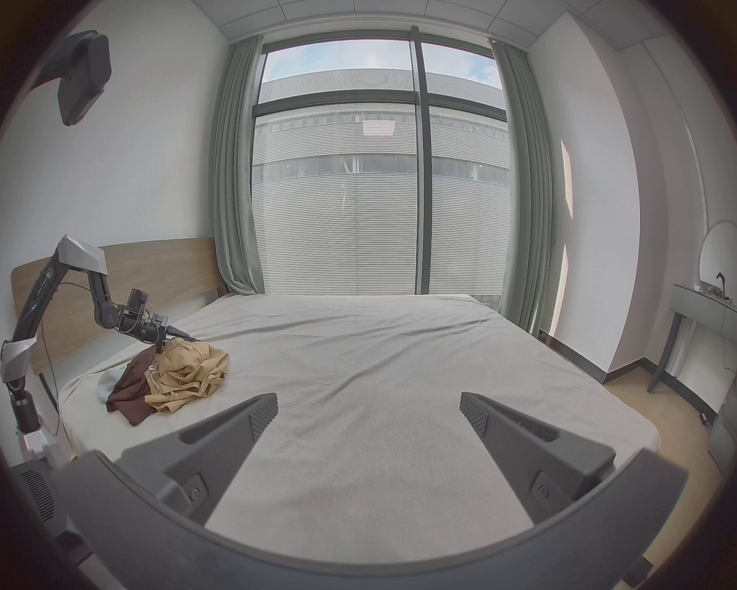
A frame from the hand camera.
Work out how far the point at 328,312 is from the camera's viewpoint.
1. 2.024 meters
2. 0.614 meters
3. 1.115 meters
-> 3.
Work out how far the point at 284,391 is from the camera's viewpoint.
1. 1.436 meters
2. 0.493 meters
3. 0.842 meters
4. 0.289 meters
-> 2.
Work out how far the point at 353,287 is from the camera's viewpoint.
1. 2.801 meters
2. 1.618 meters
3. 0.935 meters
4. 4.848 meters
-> 2.
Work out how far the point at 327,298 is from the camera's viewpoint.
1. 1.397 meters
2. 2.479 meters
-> 1.
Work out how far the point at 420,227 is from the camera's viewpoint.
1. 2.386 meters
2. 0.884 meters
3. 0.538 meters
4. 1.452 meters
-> 4.
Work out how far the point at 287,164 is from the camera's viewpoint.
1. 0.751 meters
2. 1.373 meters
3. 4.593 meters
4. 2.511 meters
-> 2.
